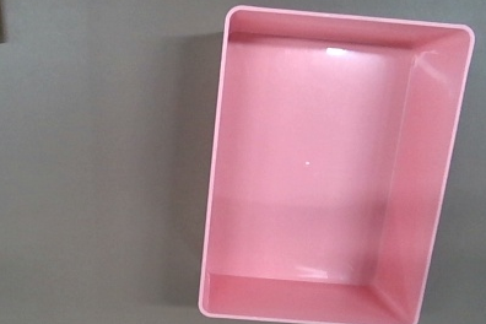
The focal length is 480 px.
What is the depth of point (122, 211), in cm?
59.5
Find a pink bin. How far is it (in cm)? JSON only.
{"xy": [338, 109], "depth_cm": 56.7}
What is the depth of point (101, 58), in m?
0.56
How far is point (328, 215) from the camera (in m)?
0.59
